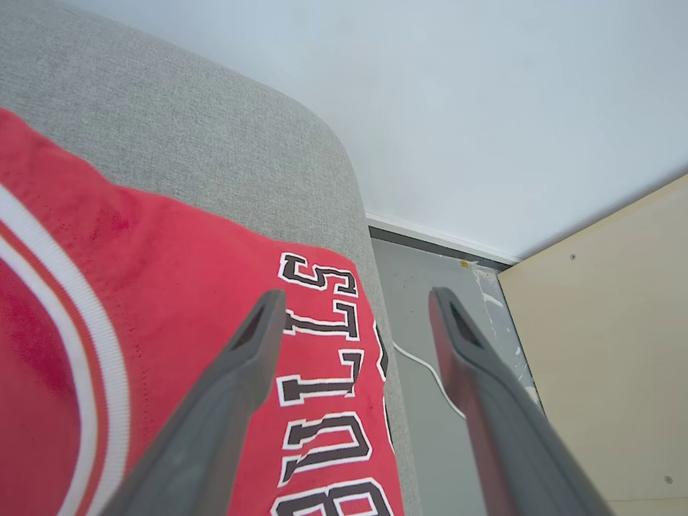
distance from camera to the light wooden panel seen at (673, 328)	647 mm
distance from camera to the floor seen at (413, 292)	811 mm
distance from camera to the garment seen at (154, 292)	152 mm
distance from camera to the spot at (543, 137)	615 mm
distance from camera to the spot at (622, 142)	641 mm
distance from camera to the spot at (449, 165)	647 mm
